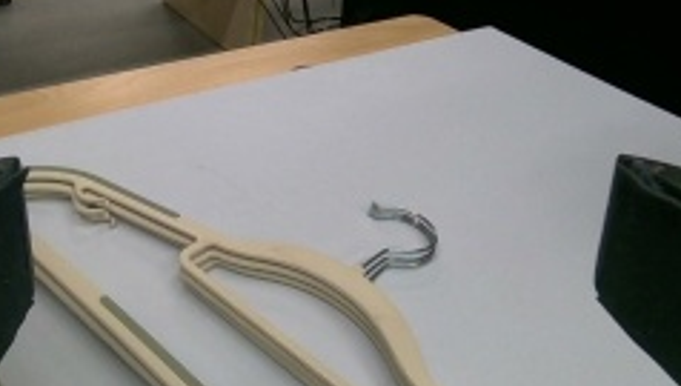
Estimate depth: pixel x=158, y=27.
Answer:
Looks like 200.4 cm.
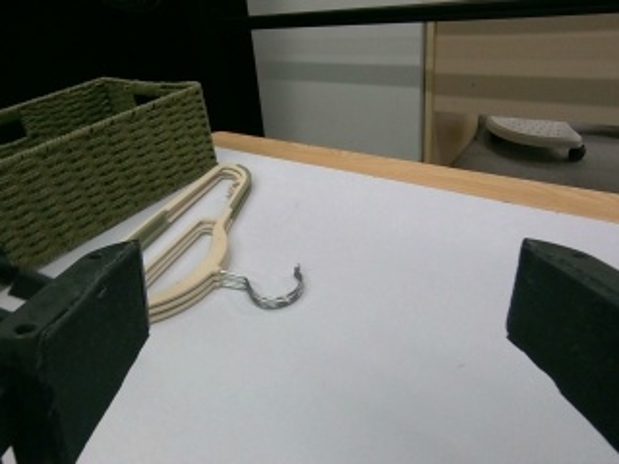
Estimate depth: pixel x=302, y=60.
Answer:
Looks like 163.4 cm.
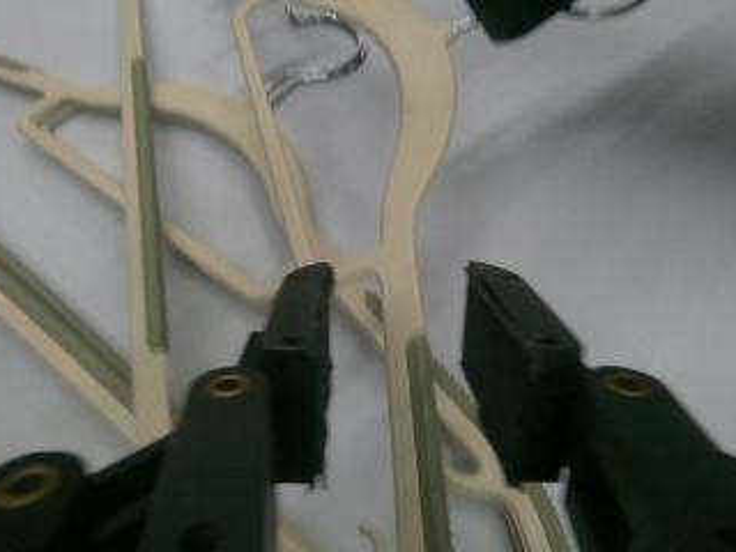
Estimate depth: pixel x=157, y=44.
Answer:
Looks like 25.1 cm.
